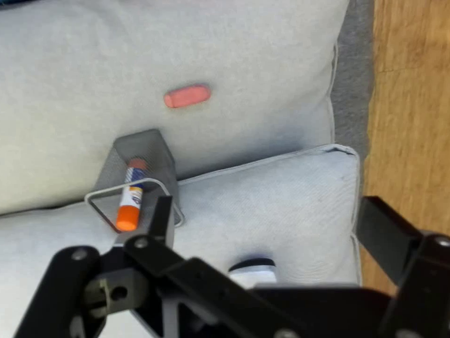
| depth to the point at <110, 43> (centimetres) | 41.9 |
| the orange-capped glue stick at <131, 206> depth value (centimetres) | 44.1 |
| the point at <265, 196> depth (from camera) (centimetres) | 42.8 |
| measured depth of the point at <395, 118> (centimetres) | 123.8 |
